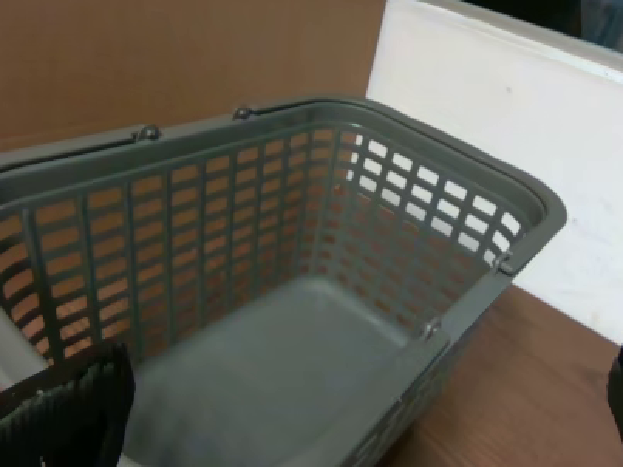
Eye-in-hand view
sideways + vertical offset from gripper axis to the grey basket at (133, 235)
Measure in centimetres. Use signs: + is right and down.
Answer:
[-20.0, 15.0]
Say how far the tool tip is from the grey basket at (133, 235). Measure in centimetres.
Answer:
38.4
